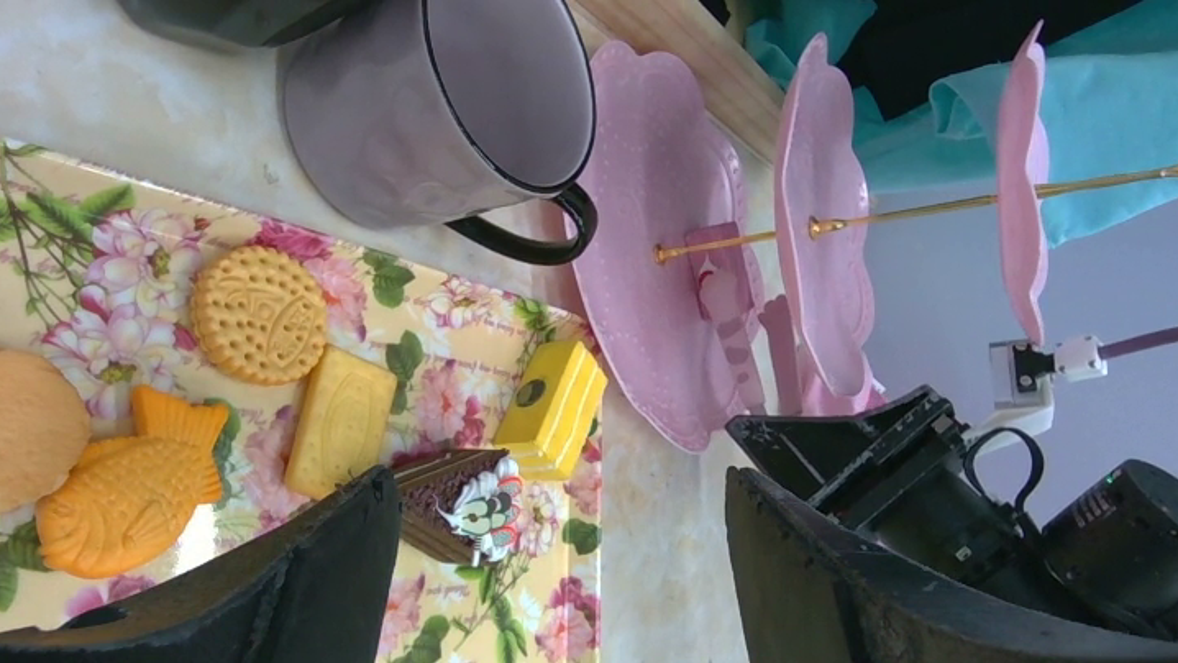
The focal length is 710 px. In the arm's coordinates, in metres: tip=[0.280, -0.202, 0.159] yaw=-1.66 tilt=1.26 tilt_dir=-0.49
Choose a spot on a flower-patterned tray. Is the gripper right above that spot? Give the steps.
Flower-patterned tray: pixel (35, 253)
Going straight down, the gripper lands at: (233, 502)
Error right in the picture ~ -0.065 m
Error up in the picture ~ 0.067 m
Picture right, in the arm's axes = (cos(yaw), sin(yaw)) = (cos(-1.66), sin(-1.66)) = (-0.089, -0.996)
Picture up, in the arm's axes = (-sin(yaw), cos(yaw)) = (0.996, -0.089)
Move = error right * picture right + error up * picture up = -0.065 * (-0.089, -0.996) + 0.067 * (0.996, -0.089) = (0.073, 0.059) m
Goal = tip + move = (0.280, -0.202) + (0.073, 0.059) = (0.353, -0.143) m
Distance to move = sqrt(0.073**2 + 0.059**2) = 0.094 m
Lined up (within 0.02 m)? 0.094 >= 0.02, so no
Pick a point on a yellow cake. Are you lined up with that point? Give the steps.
Yellow cake: pixel (547, 422)
Going straight down, the gripper lands at: (233, 502)
Error right in the picture ~ 0.134 m
Error up in the picture ~ 0.041 m
Picture right, in the arm's axes = (cos(yaw), sin(yaw)) = (cos(-1.66), sin(-1.66)) = (-0.089, -0.996)
Picture up, in the arm's axes = (-sin(yaw), cos(yaw)) = (0.996, -0.089)
Move = error right * picture right + error up * picture up = 0.134 * (-0.089, -0.996) + 0.041 * (0.996, -0.089) = (0.029, -0.137) m
Goal = tip + move = (0.280, -0.202) + (0.029, -0.137) = (0.309, -0.339) m
Distance to move = sqrt(0.029**2 + (-0.137)**2) = 0.140 m
Lined up (within 0.02 m)? 0.140 >= 0.02, so no
